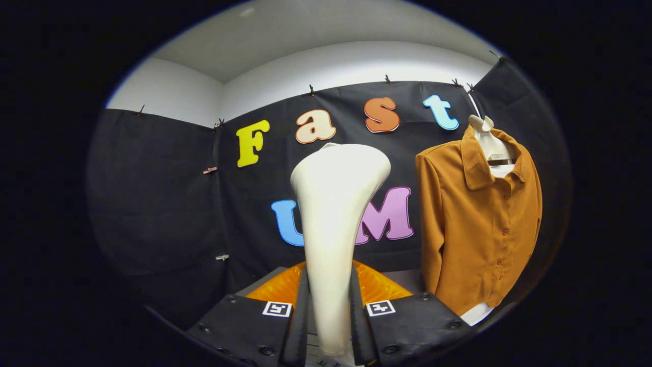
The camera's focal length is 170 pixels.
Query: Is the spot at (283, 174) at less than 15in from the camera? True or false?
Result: False.
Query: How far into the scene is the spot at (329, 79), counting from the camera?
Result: Approximately 38.4in.
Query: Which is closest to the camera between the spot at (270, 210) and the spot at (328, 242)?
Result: The spot at (328, 242).
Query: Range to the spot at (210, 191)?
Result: Approximately 39.5in.
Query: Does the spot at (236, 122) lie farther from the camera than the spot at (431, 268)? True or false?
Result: True.
